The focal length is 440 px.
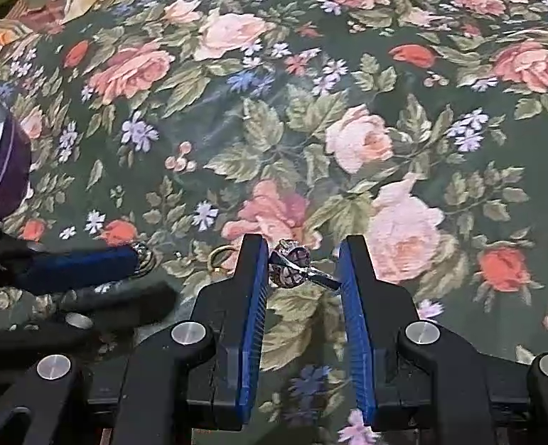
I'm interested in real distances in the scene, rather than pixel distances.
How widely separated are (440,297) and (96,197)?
20.4cm

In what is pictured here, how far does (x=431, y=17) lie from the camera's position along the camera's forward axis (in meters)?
0.34

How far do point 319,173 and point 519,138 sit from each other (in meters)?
0.10

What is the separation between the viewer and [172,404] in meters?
0.07

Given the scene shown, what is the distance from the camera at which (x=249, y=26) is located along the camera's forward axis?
28.3cm

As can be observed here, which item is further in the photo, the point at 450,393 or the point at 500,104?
the point at 500,104

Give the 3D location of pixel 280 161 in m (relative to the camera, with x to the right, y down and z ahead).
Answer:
(0.003, -0.031, 0.226)

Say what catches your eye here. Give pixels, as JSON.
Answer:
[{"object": "gold ring", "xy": [219, 256]}]

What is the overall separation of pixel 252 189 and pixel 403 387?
0.17m

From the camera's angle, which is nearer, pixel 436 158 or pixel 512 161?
pixel 512 161

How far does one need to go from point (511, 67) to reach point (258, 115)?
0.14 m

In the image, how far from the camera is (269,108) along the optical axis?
234mm

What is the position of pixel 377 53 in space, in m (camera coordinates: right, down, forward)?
(0.059, -0.095, 0.232)

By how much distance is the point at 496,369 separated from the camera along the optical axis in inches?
2.88

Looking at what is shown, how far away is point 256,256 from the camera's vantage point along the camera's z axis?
112 mm

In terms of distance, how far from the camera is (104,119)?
0.864ft

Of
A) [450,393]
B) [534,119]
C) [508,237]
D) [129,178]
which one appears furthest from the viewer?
[129,178]

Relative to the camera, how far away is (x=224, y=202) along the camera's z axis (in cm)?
22.9
